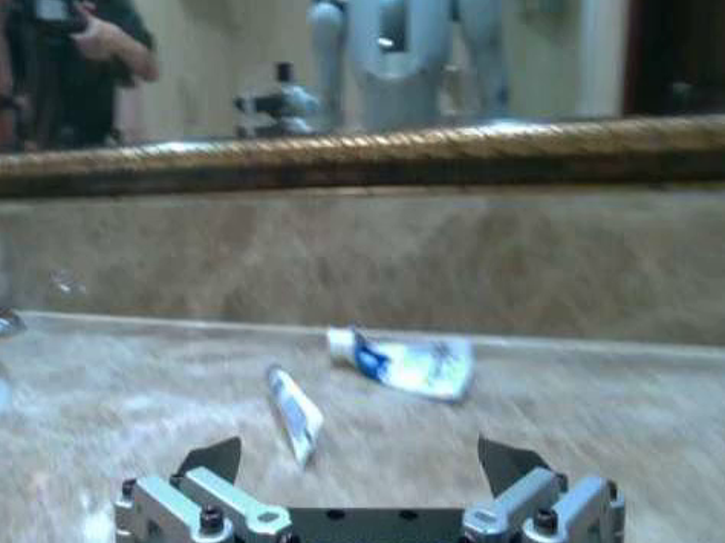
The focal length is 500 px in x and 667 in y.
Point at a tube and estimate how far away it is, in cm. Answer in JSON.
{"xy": [294, 412], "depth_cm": 37.6}
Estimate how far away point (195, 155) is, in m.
0.552
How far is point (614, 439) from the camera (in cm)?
35.0
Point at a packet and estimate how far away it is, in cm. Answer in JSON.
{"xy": [403, 363], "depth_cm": 44.5}
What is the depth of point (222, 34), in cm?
280.6
